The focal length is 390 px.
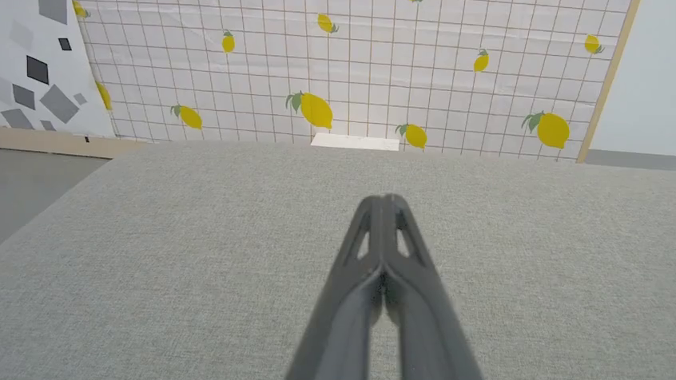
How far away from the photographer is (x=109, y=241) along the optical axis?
339 mm

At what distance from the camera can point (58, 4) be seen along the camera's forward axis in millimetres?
927

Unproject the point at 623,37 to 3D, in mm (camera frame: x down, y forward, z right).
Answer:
(-331, 774, 617)

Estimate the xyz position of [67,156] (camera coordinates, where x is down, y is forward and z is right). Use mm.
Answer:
(-99, 1193, -798)

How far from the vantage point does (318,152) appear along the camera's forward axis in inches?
18.23

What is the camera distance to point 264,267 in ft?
0.98

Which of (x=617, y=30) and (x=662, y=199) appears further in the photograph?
(x=617, y=30)

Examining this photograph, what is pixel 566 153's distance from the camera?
0.92 meters

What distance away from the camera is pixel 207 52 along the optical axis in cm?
94.5

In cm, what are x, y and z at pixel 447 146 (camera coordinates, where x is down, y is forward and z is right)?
(-11.3, 98.2, 28.3)

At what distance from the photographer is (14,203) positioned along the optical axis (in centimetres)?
101.6

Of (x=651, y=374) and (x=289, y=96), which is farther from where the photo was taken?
(x=289, y=96)

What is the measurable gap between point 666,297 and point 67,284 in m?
0.44

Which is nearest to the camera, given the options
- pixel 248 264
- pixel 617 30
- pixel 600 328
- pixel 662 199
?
pixel 600 328

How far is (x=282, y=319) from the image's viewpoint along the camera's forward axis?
26.1 cm

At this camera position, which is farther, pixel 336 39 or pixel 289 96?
pixel 289 96

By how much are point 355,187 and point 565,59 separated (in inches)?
28.01

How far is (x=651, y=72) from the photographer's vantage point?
0.96 m

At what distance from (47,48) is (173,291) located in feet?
3.38

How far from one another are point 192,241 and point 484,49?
2.516 feet

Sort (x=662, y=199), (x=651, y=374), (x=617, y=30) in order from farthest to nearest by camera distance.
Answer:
1. (x=617, y=30)
2. (x=662, y=199)
3. (x=651, y=374)

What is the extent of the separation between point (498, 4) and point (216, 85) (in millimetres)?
685

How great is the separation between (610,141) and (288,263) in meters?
1.17
